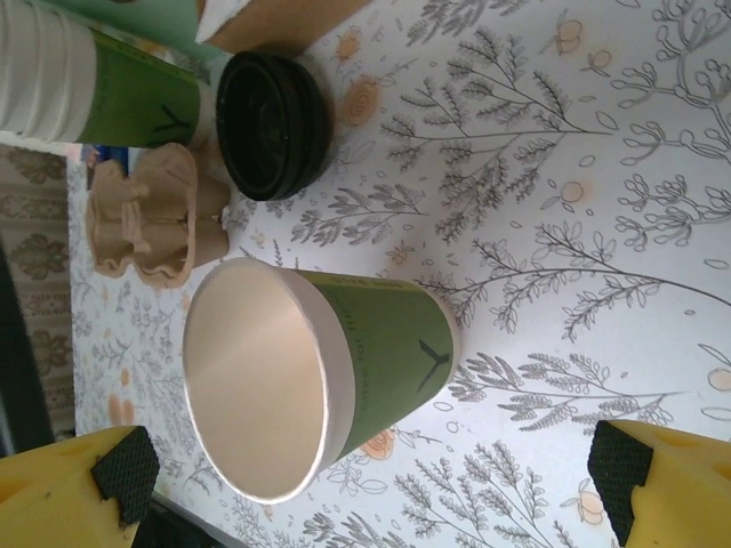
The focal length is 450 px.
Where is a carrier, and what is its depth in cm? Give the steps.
Location: (160, 217)
Opposite edges: (157, 148), (157, 288)
Size in pixels = 288 - 148 = 140 px
Physical size: about 10.7 cm
Distance = focal length * physical size / size in pixels = 450 * 10.7 / 140 = 34.4 cm
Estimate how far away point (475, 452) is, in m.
0.223
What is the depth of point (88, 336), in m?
0.576
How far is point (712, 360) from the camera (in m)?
0.161
